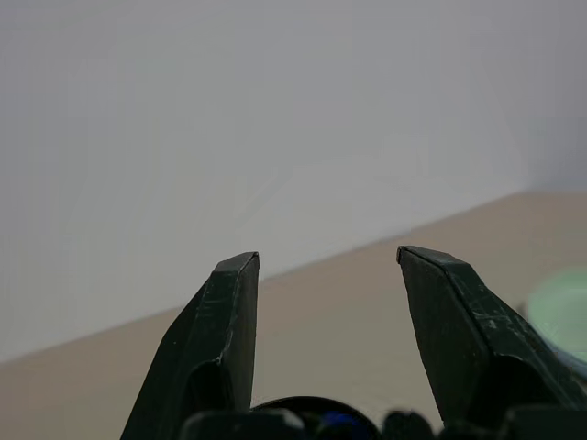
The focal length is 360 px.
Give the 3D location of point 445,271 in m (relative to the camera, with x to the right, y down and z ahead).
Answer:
(0.032, 0.011, 0.077)

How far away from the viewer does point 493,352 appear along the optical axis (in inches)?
2.37

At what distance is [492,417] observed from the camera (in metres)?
0.065

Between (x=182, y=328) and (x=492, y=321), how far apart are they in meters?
0.055

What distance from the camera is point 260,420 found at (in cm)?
5.3

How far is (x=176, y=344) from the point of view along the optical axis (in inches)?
2.48

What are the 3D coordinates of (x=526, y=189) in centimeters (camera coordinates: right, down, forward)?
(53.4, -7.4, 82.2)

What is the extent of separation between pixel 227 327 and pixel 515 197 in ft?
3.109

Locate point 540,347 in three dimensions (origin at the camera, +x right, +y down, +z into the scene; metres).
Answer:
(0.042, 0.022, 0.061)

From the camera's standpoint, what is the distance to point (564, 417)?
51 mm

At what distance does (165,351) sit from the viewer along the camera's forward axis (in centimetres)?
6.2

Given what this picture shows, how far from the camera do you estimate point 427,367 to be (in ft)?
0.274

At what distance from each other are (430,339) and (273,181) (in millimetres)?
550

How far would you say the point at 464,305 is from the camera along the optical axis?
2.68 inches

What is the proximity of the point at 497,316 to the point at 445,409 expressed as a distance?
24 millimetres

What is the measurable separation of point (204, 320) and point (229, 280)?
11 mm

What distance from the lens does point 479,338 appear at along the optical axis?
0.206 ft
